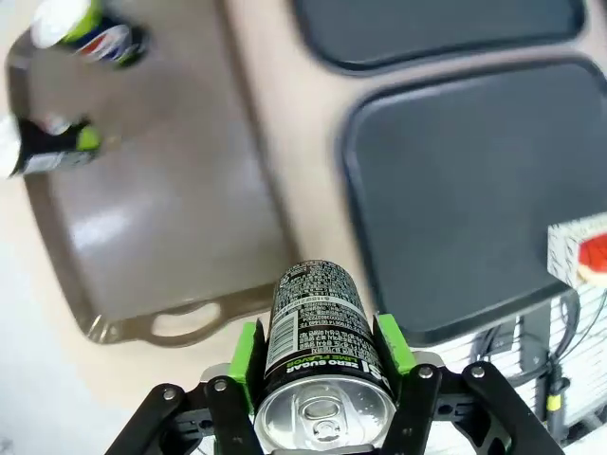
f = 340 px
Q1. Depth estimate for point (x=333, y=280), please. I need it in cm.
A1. Around 16 centimetres

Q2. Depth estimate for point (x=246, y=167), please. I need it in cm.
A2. Around 30 centimetres

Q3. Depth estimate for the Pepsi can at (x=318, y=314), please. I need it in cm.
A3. Around 13 centimetres

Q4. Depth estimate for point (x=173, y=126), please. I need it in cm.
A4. Around 29 centimetres

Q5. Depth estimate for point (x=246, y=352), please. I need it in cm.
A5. Around 12 centimetres

